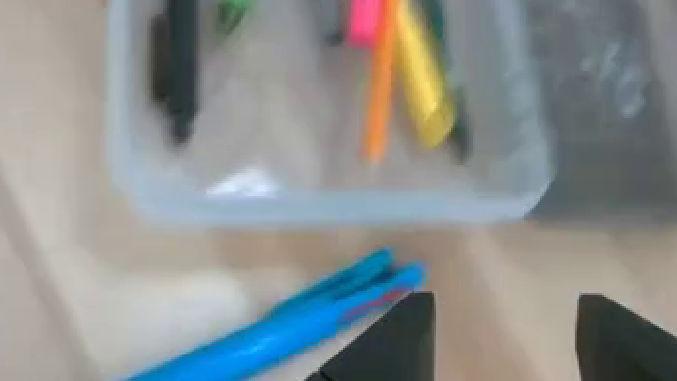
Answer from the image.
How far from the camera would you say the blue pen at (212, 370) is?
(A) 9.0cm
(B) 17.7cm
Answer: B
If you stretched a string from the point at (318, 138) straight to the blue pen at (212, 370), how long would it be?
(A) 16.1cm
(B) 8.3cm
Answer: B
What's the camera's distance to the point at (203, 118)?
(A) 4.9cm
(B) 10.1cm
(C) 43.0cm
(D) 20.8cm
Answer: D
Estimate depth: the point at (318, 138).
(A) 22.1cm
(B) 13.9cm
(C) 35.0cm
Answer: A
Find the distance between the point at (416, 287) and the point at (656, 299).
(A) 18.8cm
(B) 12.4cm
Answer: B
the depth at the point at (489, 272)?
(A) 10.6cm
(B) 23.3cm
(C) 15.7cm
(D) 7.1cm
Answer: B
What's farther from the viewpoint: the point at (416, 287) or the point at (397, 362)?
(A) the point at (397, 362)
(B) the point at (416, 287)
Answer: B
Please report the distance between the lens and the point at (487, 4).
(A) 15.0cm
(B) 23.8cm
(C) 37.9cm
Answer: B
